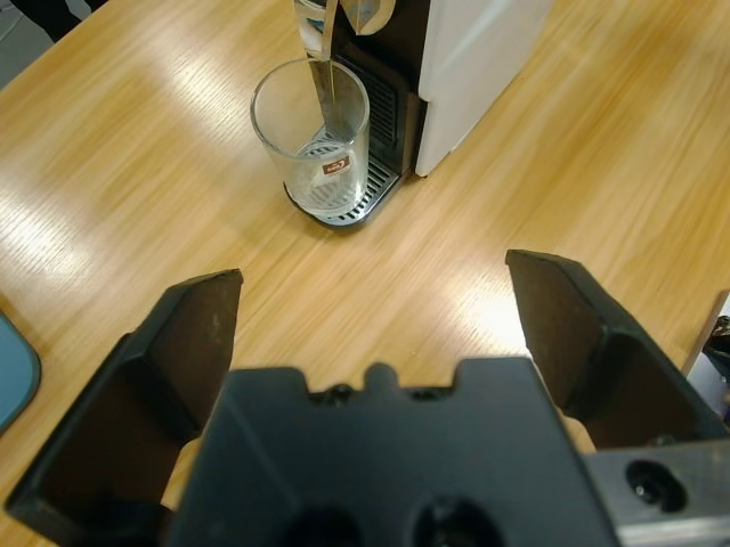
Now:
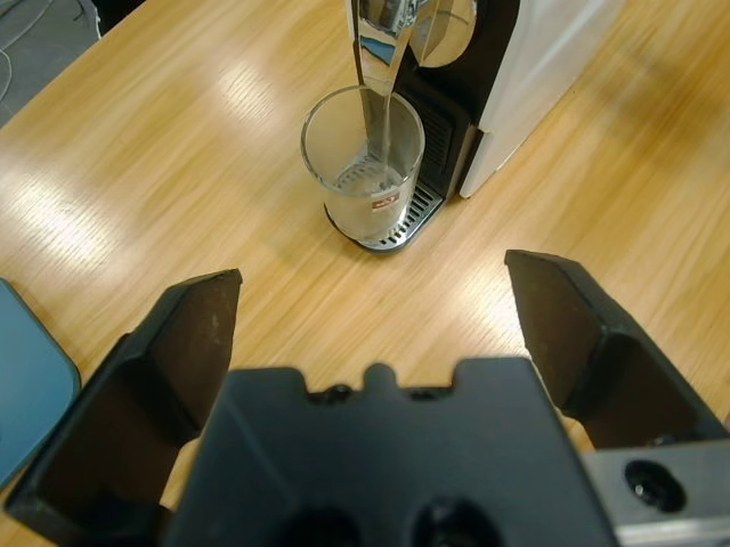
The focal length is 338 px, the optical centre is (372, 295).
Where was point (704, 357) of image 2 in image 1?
[654, 319]
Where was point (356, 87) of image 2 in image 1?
[302, 60]
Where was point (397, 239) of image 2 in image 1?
[356, 215]
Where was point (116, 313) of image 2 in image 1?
[77, 298]
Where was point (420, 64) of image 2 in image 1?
[356, 32]
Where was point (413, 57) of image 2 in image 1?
[348, 24]
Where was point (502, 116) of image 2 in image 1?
[441, 85]
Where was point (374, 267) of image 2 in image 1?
[336, 245]
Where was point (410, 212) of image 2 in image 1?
[367, 189]
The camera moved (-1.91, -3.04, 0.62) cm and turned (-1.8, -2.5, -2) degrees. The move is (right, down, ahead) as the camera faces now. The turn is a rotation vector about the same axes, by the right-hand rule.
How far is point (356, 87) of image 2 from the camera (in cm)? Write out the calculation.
Match in image 1: (302, 60)
Lens distortion: small
Corrected for the turn = (302, 60) rotated by (1.8, 2.5, 2) degrees = (324, 44)
Shift in y = 44 - 87 = -43 px
Pixels from centre = 44 - 295 = -251 px
Depth = (focal length · move down - pixels from centre · move ahead) / shift = (338 · (-3.04) - (-251) · 0.62) / (-43) = (-1027.52 - (-155.62)) / (-43) = -871.9 / (-43) = 20.3 cm
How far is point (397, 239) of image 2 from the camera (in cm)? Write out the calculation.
Match in image 1: (356, 215)
Lens distortion: small
Corrected for the turn = (356, 215) rotated by (1.8, 2.5, 2) degrees = (374, 204)
Shift in y = 204 - 239 = -35 px
Pixels from centre = 204 - 295 = -91 px
Depth = (focal length · move down - pixels from centre · move ahead) / shift = (338 · (-3.04) - (-91) · 0.62) / (-35) = (-1027.52 - (-56.42)) / (-35) = -971.1 / (-35) = 27.7 cm
